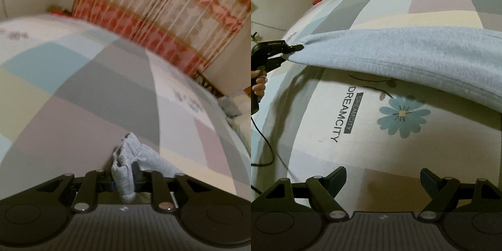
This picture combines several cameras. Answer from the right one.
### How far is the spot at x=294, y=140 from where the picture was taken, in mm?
288 mm

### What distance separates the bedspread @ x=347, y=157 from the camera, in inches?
8.5 in

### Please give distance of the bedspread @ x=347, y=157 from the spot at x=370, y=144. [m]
0.040 m

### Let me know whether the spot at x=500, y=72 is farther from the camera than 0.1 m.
Yes

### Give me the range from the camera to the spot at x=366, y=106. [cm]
23.9 cm

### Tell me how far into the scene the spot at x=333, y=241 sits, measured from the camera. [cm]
3.8 cm

